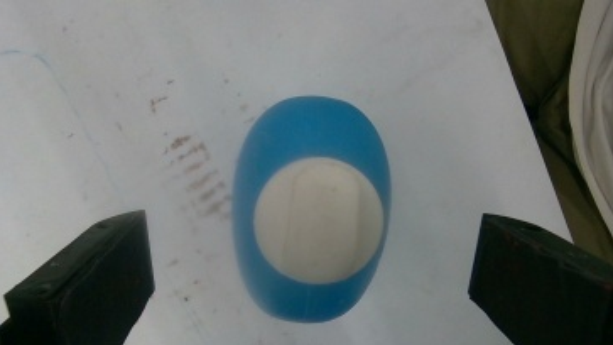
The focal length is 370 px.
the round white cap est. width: 1.3 inches
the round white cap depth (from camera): 3.7 inches
